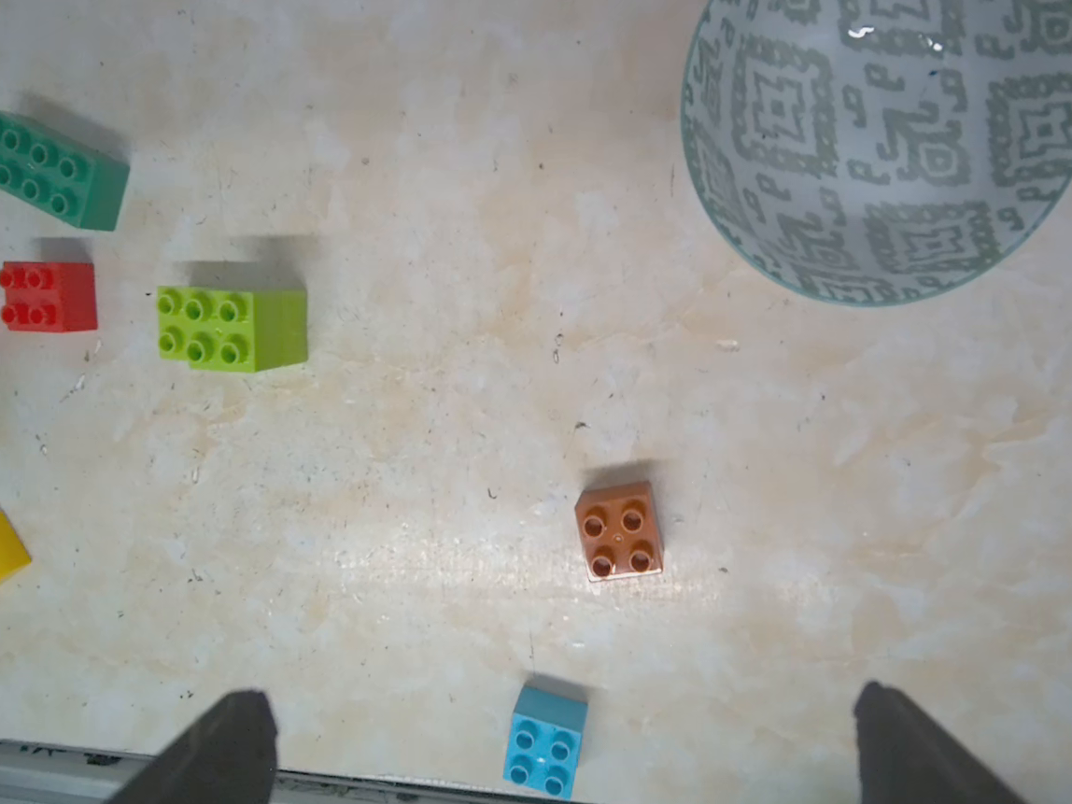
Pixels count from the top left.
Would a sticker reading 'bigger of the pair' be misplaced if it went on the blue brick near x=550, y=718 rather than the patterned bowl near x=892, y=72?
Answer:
yes
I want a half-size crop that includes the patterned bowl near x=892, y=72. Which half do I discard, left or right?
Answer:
left
